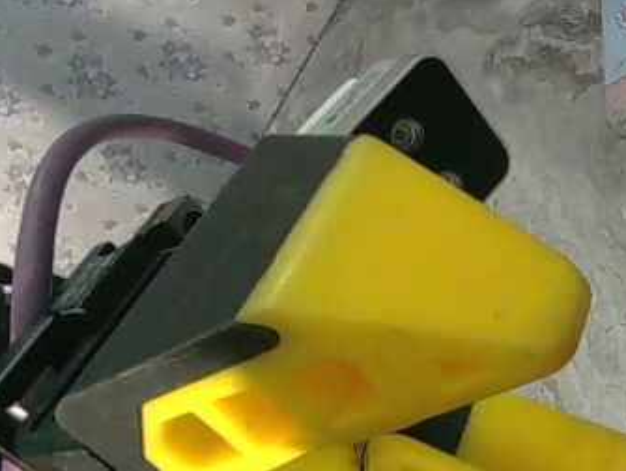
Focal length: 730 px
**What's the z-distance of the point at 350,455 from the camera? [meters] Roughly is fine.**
0.09

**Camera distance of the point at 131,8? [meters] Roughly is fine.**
0.68

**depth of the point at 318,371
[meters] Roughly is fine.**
0.09

